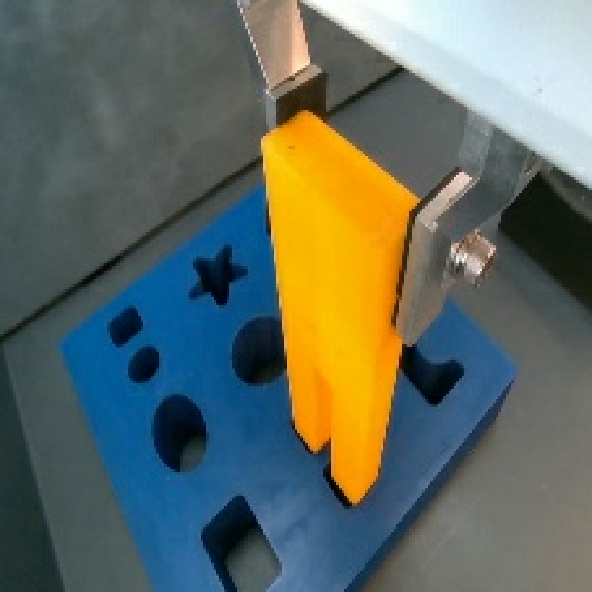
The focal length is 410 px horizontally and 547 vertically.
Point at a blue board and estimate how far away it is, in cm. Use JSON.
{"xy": [189, 358], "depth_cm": 28.2}
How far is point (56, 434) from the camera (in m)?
0.32
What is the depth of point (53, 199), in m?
0.36
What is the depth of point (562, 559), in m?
0.26
